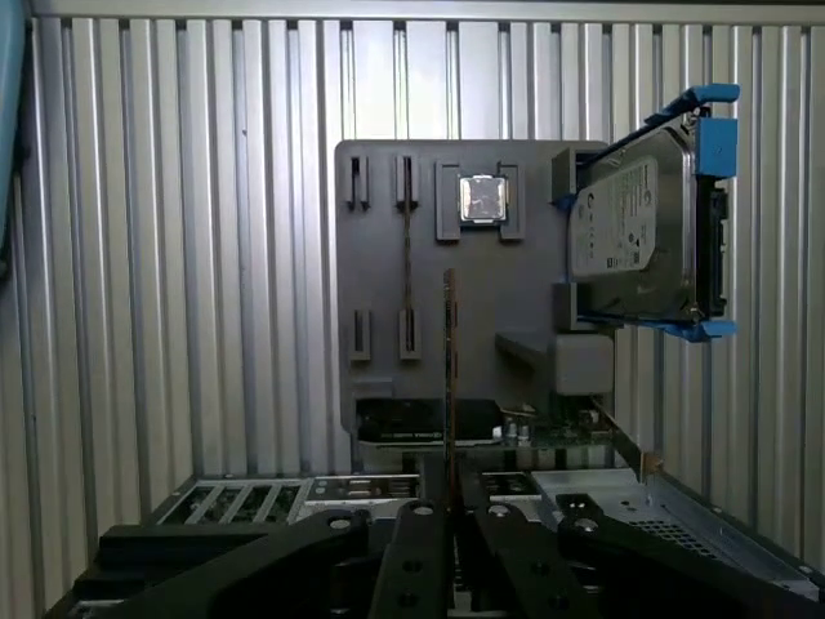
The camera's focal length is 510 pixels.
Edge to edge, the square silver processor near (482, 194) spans three centimetres.
